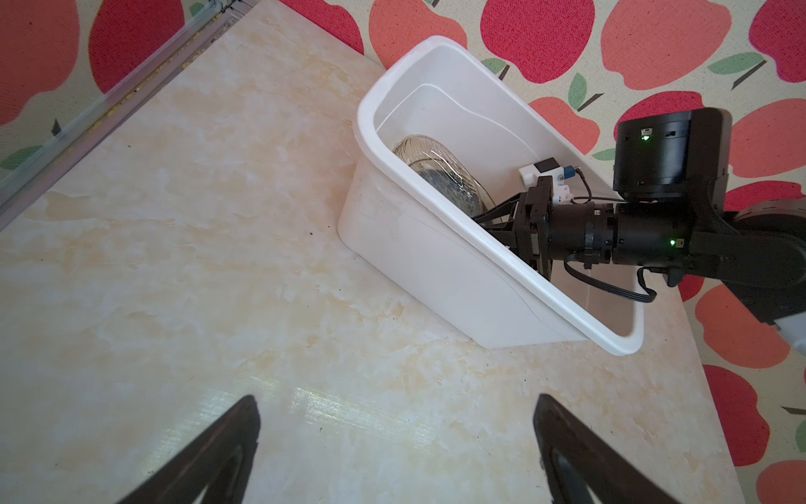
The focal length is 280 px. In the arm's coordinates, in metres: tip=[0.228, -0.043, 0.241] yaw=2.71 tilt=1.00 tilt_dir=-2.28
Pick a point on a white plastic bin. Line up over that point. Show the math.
White plastic bin: pixel (438, 95)
Where the gripper would land: (301, 406)
Gap right in the picture ≈ 0.111 m
Gap up in the picture ≈ 0.346 m
Picture right, in the arm's axes = (cos(yaw), sin(yaw)) = (cos(2.71), sin(2.71)) = (-0.908, 0.418)
Picture up, in the arm's axes = (-sin(yaw), cos(yaw)) = (-0.418, -0.908)
Move = gap right × picture right + gap up × picture up = 0.111 × (-0.908, 0.418) + 0.346 × (-0.418, -0.908) = (-0.245, -0.268) m
Goal = tip + move = (0.228, -0.043) + (-0.245, -0.268) = (-0.017, -0.311) m
Length of the move = √((-0.245)² + (-0.268)²) = 0.363 m
Already lined up (within 0.02 m)? 0.363 ≥ 0.02, so no
